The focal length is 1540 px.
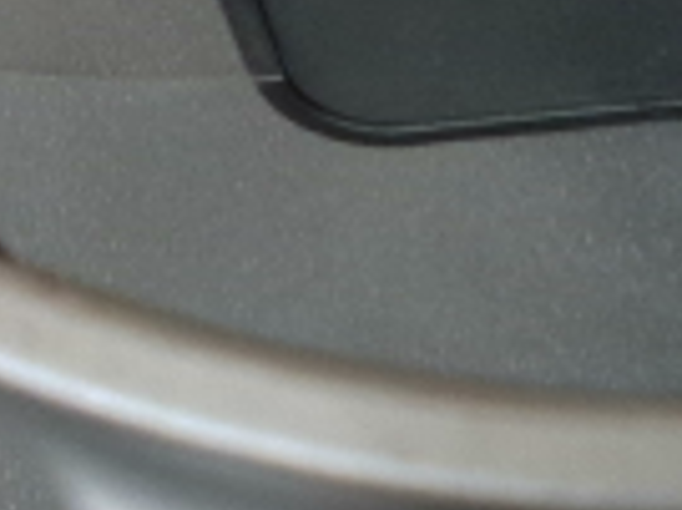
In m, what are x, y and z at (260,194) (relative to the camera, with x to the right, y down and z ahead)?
(-0.019, -0.014, 0.357)

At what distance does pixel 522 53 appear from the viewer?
214 millimetres

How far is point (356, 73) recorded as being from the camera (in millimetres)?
218

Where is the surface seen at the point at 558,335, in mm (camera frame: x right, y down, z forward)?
(45, 17, 318)

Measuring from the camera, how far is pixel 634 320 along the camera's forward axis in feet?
1.04

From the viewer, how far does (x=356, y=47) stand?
214 mm

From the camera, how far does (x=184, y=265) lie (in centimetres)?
35.0

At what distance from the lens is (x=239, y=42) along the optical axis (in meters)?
0.21

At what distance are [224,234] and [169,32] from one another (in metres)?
0.07

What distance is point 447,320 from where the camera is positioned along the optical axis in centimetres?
32.7

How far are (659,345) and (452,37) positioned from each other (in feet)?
0.40

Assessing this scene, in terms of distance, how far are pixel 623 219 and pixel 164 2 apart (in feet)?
0.45

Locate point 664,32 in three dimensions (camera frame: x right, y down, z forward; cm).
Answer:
(4.4, -3.1, 21.0)

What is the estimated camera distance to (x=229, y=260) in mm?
348

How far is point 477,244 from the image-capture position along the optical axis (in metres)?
0.34

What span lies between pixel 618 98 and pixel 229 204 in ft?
0.49

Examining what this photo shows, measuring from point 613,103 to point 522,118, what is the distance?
0.044 feet
